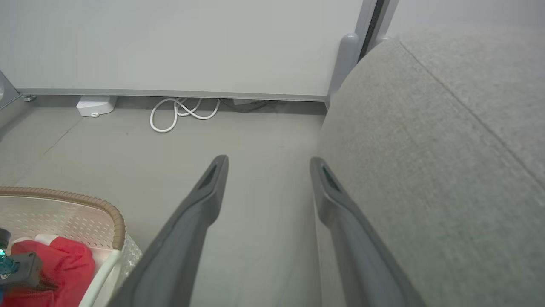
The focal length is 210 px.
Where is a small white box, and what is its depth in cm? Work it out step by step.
Pixel: (96, 104)
Opposite edges: (76, 106), (114, 106)
Apparent size = 114 - 76 = 38 px
Physical size ≈ 10.6 cm
Depth = focal length × physical size / apparent size = 210 × 10.6 / 38 = 58.6 cm
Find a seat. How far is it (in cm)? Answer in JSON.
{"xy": [425, 149], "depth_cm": 11.4}
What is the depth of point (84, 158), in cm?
50.1
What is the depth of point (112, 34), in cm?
46.6
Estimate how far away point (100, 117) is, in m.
0.61
